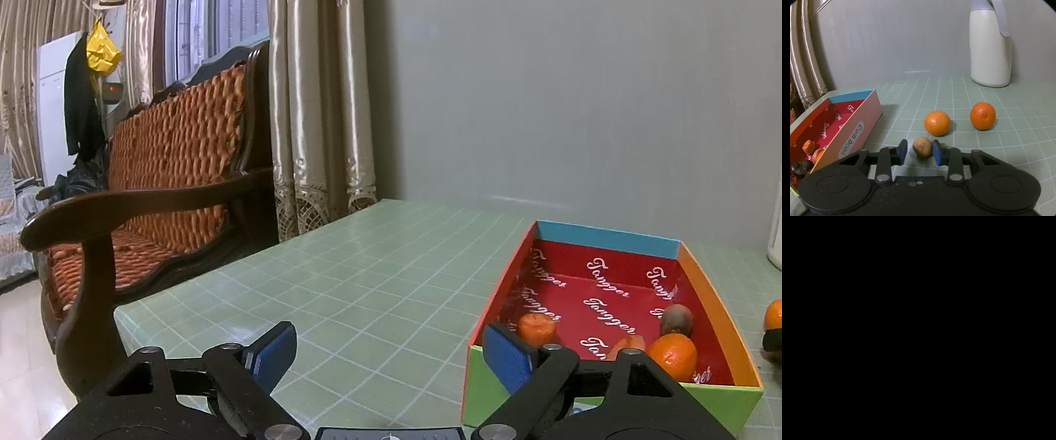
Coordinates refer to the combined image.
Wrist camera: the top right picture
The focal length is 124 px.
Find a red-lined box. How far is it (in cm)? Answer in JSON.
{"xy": [859, 123], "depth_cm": 18.4}
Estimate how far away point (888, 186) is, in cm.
5.0
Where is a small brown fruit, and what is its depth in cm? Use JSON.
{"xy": [922, 149], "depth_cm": 14.6}
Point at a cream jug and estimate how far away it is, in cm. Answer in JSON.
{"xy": [990, 46], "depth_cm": 22.9}
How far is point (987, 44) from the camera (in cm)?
22.9
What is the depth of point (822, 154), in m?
0.105
